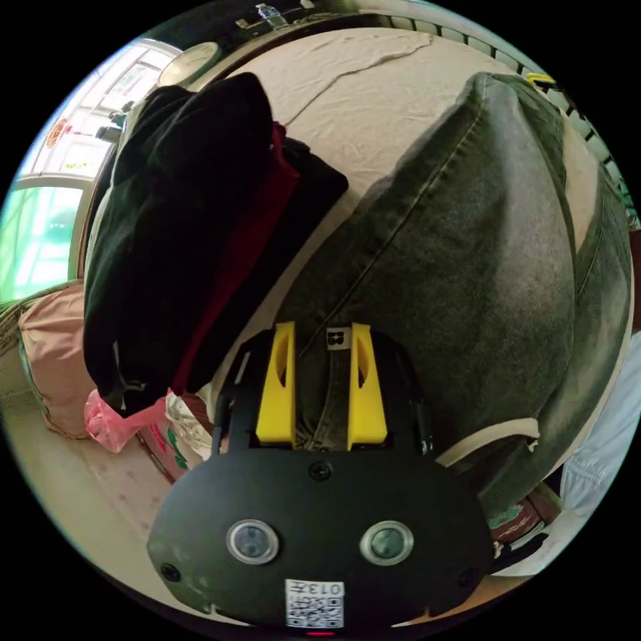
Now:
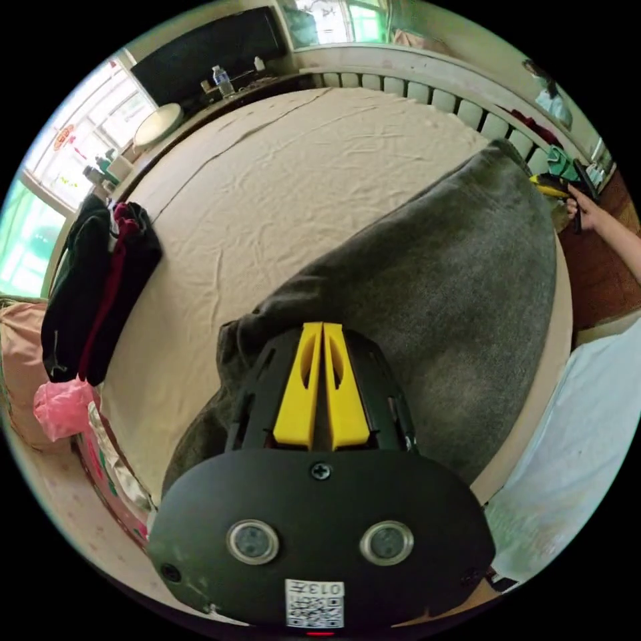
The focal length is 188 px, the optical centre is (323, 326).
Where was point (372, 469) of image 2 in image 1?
on the gripper
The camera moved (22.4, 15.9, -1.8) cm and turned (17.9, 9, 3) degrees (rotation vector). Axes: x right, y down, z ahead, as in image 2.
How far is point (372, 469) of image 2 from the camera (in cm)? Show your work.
In image 1: it moves with the camera, so can't triangulate
Estimated depth ≈ 4.6 cm
